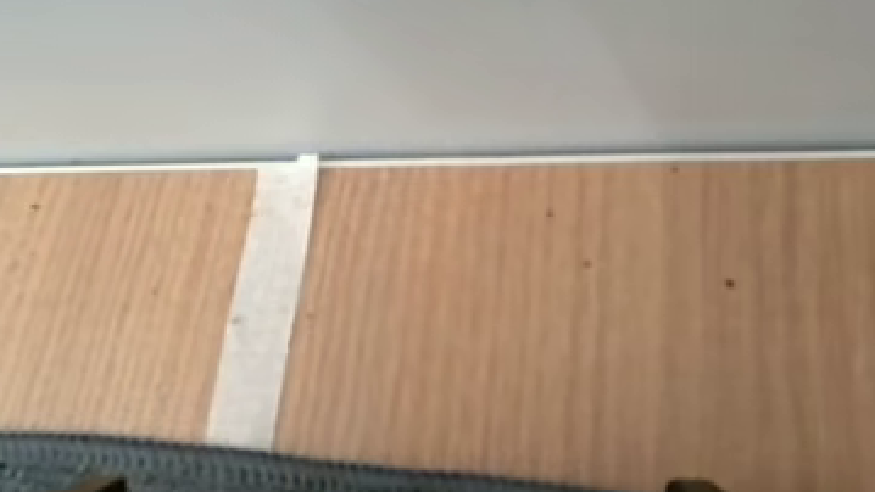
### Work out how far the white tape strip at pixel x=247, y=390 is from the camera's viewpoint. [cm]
15

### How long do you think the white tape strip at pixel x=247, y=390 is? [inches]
2

